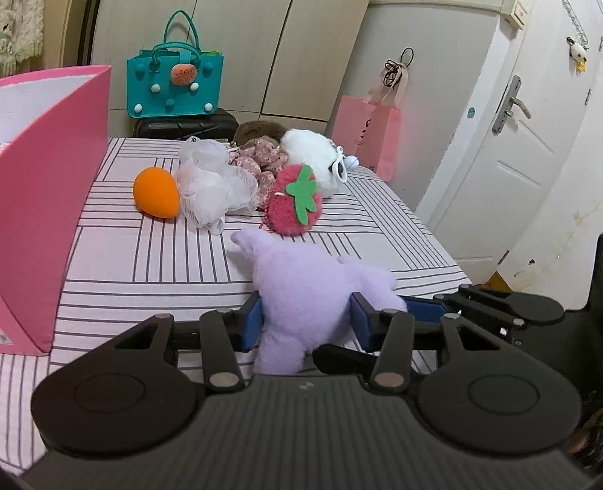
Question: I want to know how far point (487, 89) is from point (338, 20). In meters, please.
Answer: 0.679 m.

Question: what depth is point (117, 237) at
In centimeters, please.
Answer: 19.0 cm.

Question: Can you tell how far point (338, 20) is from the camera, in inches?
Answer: 36.2 in.

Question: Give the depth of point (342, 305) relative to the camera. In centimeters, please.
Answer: 14.4 cm.

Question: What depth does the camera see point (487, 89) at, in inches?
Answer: 24.4 in.

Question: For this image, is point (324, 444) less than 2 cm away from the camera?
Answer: Nope.

